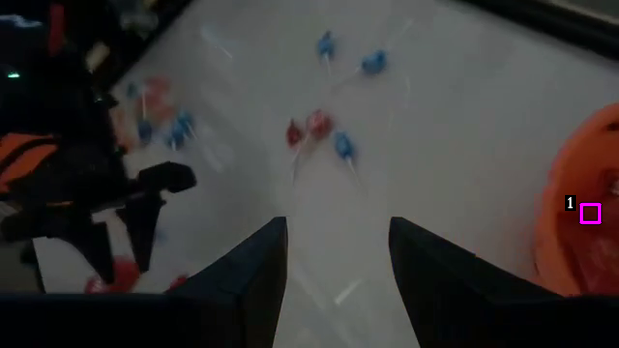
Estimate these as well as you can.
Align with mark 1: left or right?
right
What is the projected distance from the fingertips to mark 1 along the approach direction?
0.114 meters
